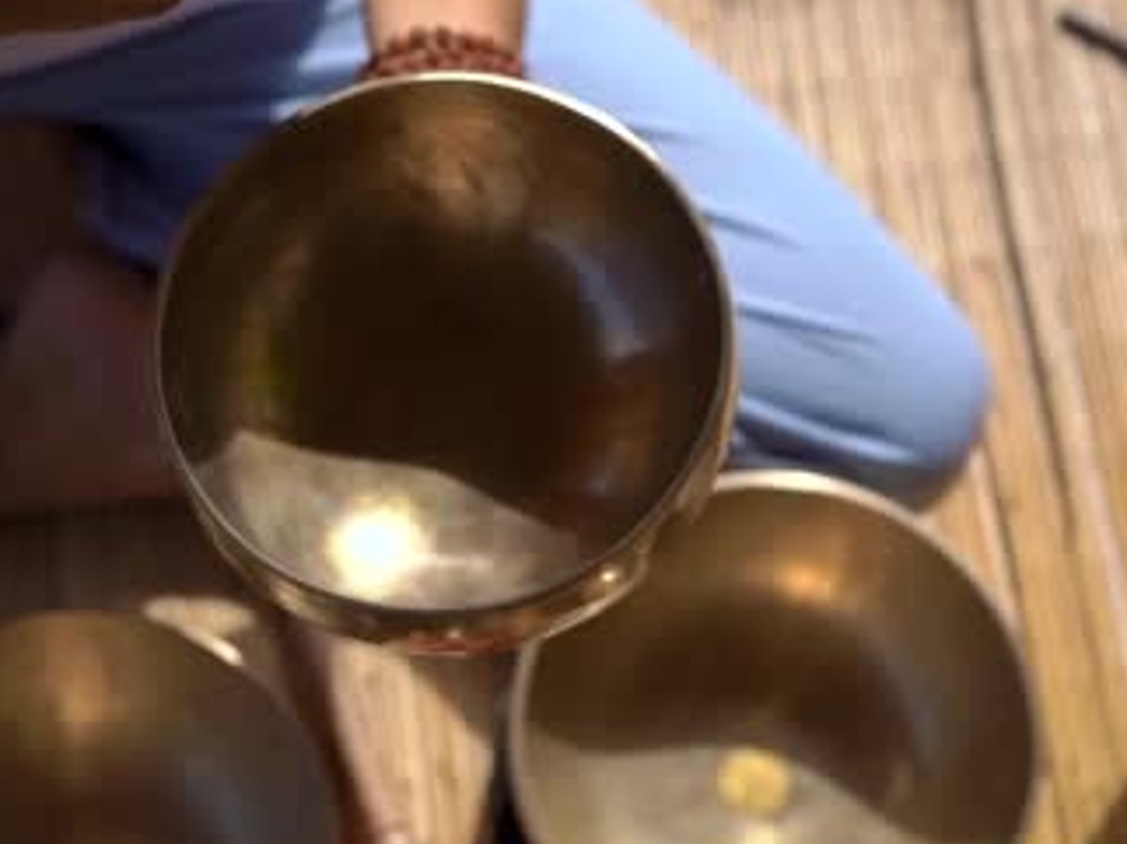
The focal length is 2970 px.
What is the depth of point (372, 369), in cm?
101.2
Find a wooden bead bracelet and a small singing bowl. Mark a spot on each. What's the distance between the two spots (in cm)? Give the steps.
Wooden bead bracelet: at (442, 54), depth ~ 107.6 cm
Small singing bowl: at (446, 362), depth ~ 101.8 cm
Difference across the image ~ 11.1 cm
Depth difference = 107.6 - 101.8 = 5.8 cm
Straight-line distance = sqrt(difference across the image**2 + depth difference**2) = sqrt(11.1**2 + 5.8**2) = 12.5 cm
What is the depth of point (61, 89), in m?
1.243
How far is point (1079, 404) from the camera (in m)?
1.408
